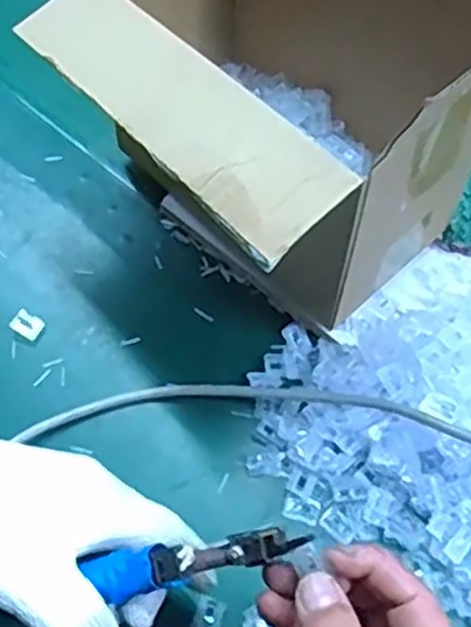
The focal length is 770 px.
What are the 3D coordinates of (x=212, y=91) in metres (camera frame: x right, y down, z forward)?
(-0.012, -0.120, 0.409)

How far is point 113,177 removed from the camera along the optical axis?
23.35 inches

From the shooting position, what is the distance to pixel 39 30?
437 millimetres

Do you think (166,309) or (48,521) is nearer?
(48,521)

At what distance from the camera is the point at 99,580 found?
0.349m

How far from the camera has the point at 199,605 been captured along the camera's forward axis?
459 millimetres

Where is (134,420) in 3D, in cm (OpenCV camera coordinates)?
(-6.7, 7.0, 50.6)

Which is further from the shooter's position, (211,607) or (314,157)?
(211,607)

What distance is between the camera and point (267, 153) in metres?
0.389

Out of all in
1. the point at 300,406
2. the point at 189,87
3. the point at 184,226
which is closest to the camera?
the point at 189,87

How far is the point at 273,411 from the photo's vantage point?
1.673 feet

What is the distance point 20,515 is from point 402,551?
239mm

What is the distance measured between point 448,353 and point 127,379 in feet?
0.680

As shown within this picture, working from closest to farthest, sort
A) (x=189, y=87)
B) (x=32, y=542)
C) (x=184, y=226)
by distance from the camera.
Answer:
(x=32, y=542)
(x=189, y=87)
(x=184, y=226)

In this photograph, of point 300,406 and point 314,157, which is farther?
point 300,406

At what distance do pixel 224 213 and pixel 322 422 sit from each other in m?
0.177

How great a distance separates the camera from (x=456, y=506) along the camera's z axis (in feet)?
1.565

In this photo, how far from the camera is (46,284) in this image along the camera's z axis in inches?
21.52

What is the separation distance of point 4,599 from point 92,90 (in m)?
0.262

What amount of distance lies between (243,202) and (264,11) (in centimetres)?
25.3

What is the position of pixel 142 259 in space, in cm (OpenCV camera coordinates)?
(-6.9, -4.0, 56.1)

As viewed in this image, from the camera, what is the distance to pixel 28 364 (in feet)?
1.698

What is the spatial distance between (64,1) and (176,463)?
296 mm
